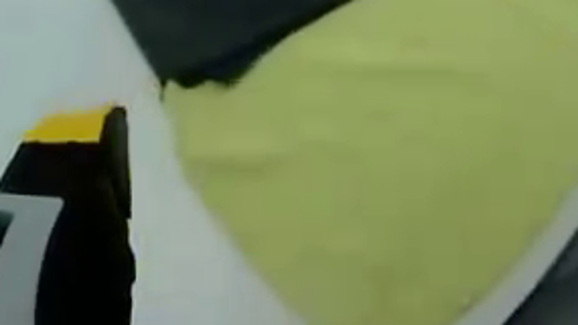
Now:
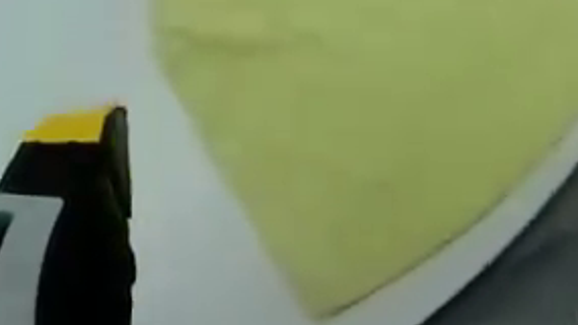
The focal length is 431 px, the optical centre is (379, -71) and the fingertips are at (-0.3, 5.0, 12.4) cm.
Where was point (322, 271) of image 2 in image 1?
out of view
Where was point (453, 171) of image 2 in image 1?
[466, 246]
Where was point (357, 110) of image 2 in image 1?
[372, 207]
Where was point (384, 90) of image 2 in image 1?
[394, 185]
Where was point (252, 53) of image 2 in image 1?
[268, 169]
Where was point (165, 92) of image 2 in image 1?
[196, 212]
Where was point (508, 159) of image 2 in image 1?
[516, 226]
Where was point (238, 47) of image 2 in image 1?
[255, 166]
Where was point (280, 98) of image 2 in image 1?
[301, 206]
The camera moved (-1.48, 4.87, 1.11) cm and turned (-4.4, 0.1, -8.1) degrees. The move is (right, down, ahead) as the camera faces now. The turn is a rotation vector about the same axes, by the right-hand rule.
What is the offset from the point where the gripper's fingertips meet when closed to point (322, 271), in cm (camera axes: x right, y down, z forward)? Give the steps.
Match in image 1: out of view, so can't triangulate
Estimated depth ≈ 15.3 cm
Right of the camera ≈ -2.7 cm
Down from the camera ≈ 16.0 cm
Offset = (right, down, depth) − fingertips = (-2.7, 16.0, 15.3) − (-0.3, 5.0, 12.4) = (-2.4, 11.0, 2.9) cm
Between the fingers? no
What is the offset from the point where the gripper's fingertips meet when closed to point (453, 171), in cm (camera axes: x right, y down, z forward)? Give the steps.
Match in image 1: (466, 246)
Lens distortion: too large to triangulate
Estimated depth ≈ 20.2 cm
Right of the camera ≈ 3.9 cm
Down from the camera ≈ 12.9 cm
Offset = (right, down, depth) − fingertips = (3.9, 12.9, 20.2) − (-0.3, 5.0, 12.4) = (4.2, 7.9, 7.8) cm
Between the fingers? no
